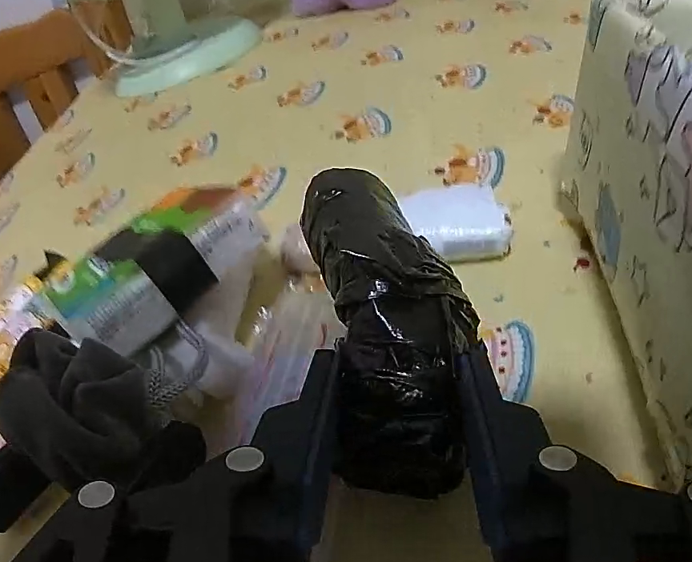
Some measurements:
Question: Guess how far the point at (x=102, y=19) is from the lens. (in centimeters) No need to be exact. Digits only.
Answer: 57

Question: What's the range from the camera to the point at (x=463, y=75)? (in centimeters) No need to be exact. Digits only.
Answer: 32

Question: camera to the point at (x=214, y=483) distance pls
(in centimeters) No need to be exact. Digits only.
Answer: 8

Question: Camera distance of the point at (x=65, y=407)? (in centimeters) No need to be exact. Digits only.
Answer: 10

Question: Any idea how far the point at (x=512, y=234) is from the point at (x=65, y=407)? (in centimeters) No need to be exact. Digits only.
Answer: 16

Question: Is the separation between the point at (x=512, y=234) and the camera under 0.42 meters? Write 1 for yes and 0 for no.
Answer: 1

